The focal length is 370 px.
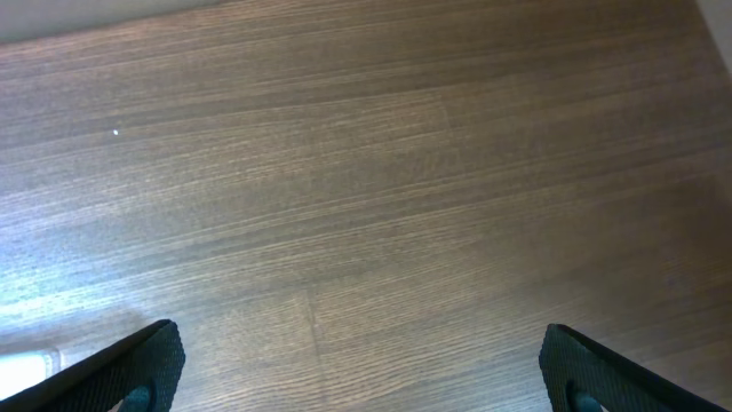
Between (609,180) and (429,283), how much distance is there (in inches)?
8.14

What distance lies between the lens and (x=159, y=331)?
0.09 m

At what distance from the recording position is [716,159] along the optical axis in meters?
0.37

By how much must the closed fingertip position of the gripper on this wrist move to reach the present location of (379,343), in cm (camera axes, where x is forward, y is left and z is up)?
(22.0, -1.4, -8.4)

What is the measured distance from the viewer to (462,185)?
0.35 metres

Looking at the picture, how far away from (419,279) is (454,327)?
0.05m

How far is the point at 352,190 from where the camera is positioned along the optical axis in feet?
1.11

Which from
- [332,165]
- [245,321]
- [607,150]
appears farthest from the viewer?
[607,150]

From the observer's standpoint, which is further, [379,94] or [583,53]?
[583,53]

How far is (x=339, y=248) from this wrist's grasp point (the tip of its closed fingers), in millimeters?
233

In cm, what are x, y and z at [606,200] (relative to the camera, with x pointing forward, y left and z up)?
(35.5, -23.6, 0.4)

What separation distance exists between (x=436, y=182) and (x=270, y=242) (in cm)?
15.9

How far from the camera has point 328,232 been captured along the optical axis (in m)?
0.33

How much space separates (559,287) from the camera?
0.34m

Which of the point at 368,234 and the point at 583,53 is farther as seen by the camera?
the point at 583,53

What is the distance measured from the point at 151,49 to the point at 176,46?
2.3 cm

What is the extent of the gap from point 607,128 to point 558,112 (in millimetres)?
53

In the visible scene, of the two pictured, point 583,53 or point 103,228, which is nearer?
point 103,228

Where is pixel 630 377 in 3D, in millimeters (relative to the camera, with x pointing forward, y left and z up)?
(66, -48, -31)

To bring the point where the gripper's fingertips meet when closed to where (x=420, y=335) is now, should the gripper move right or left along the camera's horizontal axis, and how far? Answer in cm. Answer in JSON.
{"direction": "right", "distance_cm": 5.0}

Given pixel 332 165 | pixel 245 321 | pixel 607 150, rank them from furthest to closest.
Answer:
pixel 607 150 → pixel 332 165 → pixel 245 321

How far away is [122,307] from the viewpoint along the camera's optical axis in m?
0.30

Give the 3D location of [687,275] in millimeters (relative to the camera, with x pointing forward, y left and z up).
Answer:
(348, -308, -67)

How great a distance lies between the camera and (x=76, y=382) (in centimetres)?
6.2

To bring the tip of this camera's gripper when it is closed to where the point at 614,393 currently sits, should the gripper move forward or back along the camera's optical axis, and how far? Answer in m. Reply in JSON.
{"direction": "back", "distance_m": 0.027}

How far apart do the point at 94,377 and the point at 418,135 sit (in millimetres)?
319

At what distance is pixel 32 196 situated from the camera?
0.32m
